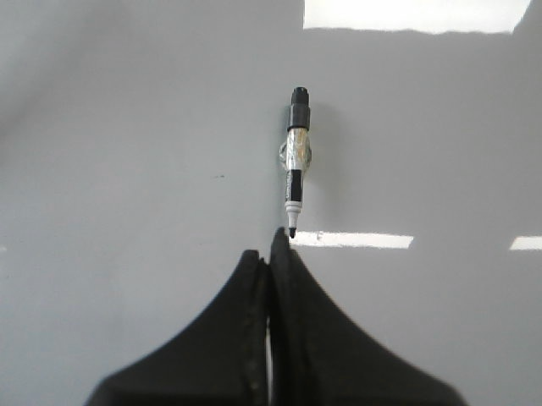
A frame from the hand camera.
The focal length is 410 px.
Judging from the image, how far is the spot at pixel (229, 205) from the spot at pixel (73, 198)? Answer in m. 0.139 meters
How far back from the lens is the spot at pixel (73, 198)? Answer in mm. 372 millimeters
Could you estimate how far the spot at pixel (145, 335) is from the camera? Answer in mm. 349 millimeters
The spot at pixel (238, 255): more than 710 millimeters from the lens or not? no
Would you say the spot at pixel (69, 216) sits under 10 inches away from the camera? no
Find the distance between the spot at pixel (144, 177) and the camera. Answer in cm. 37.8 centimeters
